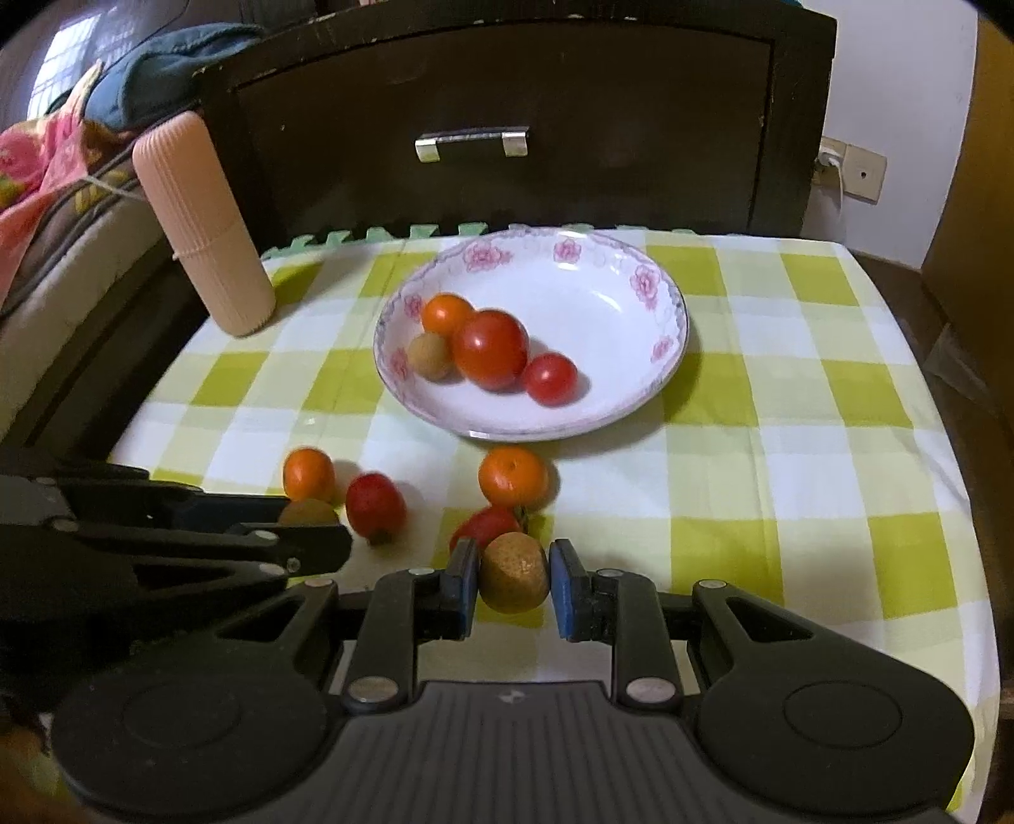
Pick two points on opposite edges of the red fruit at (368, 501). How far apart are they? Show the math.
Actual size ≈ 3.4 cm
Edges: (351, 483), (399, 532)
Size in the image = √((399 − 351)² + (532 − 483)²) = 69 px
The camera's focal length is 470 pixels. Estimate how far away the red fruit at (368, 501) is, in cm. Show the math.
Depth = focal length × actual size / size in the image = 470 × 3.4 / 69 = 23.2 cm
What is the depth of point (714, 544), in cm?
20.7
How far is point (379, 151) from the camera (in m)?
0.344
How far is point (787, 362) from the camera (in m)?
0.262
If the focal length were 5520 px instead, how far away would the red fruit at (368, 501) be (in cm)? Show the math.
Depth = focal length × actual size / size in the image = 5520 × 3.4 / 69 = 272.0 cm
